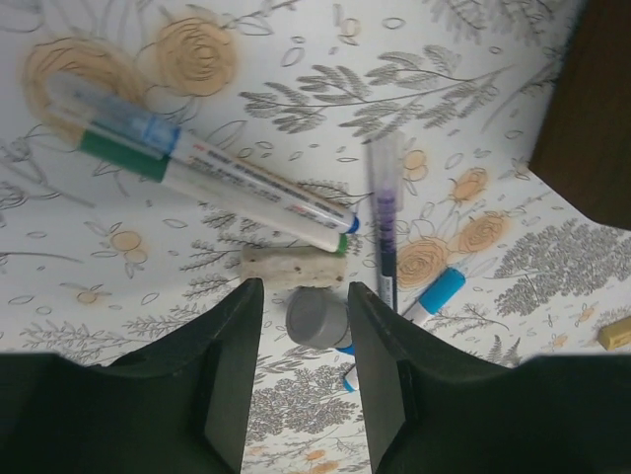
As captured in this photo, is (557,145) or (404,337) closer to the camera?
(404,337)

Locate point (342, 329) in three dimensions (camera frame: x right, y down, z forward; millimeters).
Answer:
(19, 48, 209)

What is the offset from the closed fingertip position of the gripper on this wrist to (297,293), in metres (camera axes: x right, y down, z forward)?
(-0.005, 0.012, 0.068)

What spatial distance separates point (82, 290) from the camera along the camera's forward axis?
18.9 cm

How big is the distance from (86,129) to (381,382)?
0.128m

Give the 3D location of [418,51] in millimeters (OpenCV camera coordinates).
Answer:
(43, -74, 150)

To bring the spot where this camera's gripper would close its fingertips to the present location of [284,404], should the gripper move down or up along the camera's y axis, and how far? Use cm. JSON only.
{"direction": "down", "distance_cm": 10.9}

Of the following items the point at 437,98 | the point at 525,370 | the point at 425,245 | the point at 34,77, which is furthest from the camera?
the point at 425,245

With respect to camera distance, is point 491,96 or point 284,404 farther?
point 284,404

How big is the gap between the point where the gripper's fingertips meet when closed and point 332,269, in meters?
0.053

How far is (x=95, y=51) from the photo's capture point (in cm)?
12.7

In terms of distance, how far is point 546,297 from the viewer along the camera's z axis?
0.283 m

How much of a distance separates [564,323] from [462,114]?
236 mm

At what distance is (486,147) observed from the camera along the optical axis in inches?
7.33

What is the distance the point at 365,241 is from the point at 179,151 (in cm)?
10.7

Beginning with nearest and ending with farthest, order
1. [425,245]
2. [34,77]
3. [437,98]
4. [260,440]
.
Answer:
[34,77]
[437,98]
[425,245]
[260,440]

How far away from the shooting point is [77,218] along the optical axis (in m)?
0.164

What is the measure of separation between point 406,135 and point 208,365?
5.41 inches

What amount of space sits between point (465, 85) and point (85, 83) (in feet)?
0.485

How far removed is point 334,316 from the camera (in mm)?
204

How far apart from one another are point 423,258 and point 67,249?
0.184 meters

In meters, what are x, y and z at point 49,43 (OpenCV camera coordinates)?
(-0.083, -0.063, 0.123)

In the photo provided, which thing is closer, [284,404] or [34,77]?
[34,77]

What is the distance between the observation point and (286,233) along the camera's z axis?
0.635ft

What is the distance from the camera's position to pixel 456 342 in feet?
0.971

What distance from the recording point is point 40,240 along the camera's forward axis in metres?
0.167

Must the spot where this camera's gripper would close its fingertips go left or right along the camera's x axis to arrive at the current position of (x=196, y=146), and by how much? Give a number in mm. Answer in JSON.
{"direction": "left", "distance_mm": 41}
